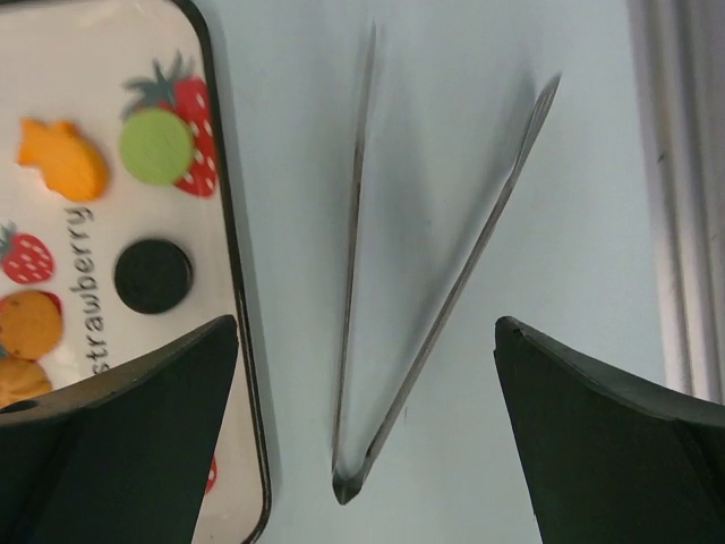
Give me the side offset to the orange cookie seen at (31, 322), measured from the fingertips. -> Left 21.0cm
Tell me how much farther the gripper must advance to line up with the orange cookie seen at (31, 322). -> About 6.9cm
